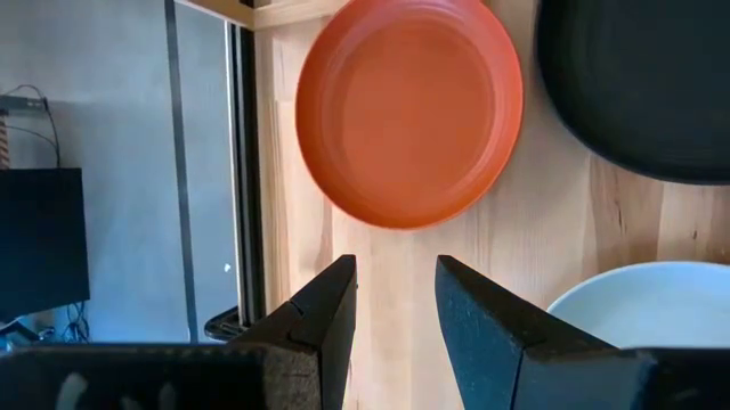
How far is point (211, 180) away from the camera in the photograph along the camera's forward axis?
66.71 inches

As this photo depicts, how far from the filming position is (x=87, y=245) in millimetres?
2312

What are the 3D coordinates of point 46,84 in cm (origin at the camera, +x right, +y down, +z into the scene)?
(-202.5, -78.0, 230.3)

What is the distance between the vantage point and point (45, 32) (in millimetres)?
2229

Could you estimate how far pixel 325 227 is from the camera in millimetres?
384

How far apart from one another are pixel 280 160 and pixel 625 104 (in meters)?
0.311

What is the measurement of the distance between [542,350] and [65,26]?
9.613ft

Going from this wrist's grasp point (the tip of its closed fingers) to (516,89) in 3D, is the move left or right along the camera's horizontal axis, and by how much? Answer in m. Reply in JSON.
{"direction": "right", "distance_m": 0.095}

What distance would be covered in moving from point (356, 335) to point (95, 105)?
2.392m

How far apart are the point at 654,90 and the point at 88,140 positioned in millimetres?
2666

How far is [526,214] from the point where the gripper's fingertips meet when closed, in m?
0.215

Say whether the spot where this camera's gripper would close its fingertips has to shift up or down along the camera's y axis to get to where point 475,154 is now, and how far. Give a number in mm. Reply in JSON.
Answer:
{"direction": "up", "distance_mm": 61}

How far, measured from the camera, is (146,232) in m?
1.992

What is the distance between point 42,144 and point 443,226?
3.052m

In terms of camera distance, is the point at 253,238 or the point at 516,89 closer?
the point at 516,89

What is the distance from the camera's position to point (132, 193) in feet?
6.587

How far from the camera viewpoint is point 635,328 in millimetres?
262

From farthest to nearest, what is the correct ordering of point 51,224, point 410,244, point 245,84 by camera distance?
1. point 51,224
2. point 245,84
3. point 410,244

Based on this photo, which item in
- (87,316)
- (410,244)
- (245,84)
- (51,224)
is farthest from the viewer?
(87,316)

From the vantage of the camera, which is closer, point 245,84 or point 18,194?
point 245,84

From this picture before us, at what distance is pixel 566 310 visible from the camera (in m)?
0.266

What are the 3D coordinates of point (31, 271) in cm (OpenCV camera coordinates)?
(-192.9, 36.4, 209.7)

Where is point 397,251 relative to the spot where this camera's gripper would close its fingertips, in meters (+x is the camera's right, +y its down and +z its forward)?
(0.018, 0.021, 0.239)

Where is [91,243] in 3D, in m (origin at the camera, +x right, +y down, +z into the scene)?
(-1.721, 0.218, 2.282)

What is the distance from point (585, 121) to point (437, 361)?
23.7 cm

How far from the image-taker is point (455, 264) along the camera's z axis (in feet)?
0.322

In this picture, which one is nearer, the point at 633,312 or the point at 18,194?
the point at 633,312
